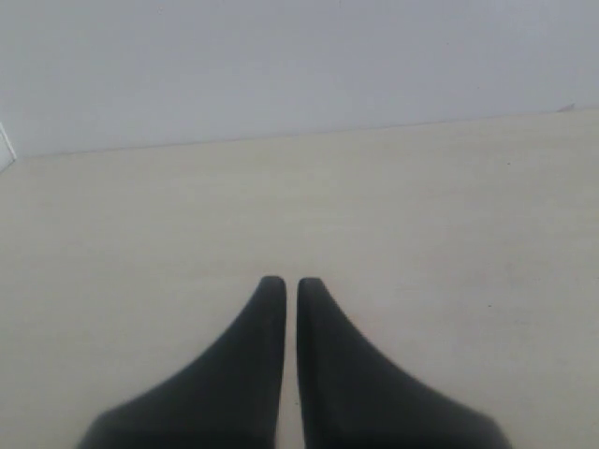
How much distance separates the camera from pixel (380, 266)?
About 41.0cm.

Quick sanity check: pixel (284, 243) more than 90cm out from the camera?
No.

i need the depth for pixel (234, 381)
About 6.8cm.

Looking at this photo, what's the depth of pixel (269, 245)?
About 45.2cm.

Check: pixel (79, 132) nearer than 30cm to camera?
No.

